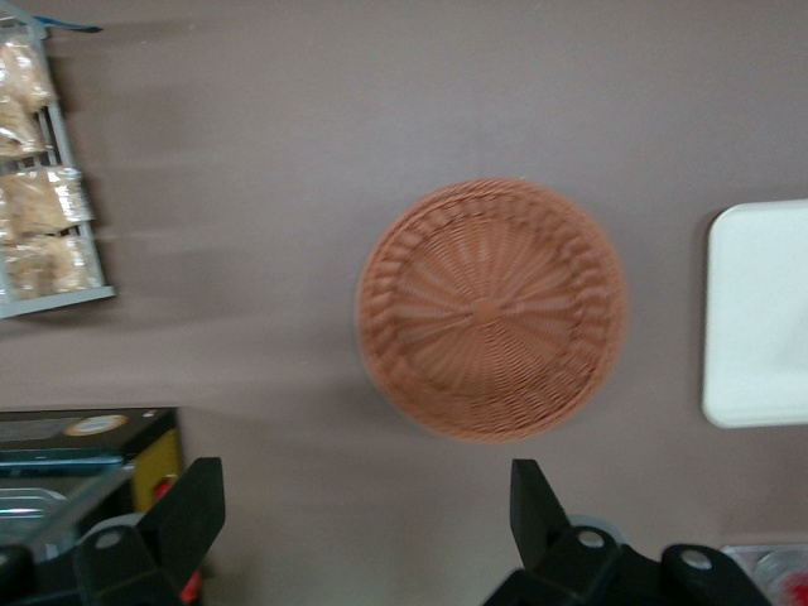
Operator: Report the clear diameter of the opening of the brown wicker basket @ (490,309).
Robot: Roughly 27.4 cm.
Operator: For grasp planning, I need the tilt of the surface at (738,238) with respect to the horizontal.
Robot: Roughly 1 deg.
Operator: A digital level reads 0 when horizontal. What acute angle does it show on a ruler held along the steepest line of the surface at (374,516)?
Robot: Roughly 0 deg.
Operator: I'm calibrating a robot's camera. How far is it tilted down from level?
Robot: Roughly 81 deg.
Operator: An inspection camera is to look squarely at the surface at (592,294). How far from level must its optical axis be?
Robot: Roughly 31 deg.
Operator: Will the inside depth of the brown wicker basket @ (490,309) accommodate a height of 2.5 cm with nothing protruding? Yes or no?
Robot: Yes.
